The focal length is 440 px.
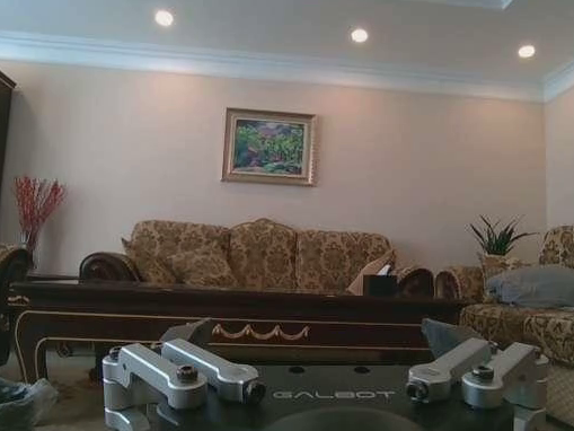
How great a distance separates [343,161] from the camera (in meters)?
3.860

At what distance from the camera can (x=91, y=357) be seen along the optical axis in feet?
9.015

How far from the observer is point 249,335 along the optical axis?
5.290ft

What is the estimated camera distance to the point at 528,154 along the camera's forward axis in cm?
400.1

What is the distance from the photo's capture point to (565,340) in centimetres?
158.5

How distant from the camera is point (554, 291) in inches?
82.59

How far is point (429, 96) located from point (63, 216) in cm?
331.9

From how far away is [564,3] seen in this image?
2.995 m

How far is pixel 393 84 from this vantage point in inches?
157.31

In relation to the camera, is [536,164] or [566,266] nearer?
[566,266]

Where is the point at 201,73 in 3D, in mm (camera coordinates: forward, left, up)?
(3875, 744, 1229)

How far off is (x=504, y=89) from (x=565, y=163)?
877 mm

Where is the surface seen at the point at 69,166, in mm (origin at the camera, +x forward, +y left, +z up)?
(3676, 1796, 404)

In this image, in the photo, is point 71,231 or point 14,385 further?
point 71,231

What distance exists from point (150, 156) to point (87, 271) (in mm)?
1359

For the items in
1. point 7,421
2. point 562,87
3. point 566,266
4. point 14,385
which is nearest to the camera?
point 7,421

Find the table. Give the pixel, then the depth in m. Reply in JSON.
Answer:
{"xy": [235, 318], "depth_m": 1.610}

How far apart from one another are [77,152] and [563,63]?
13.811 feet
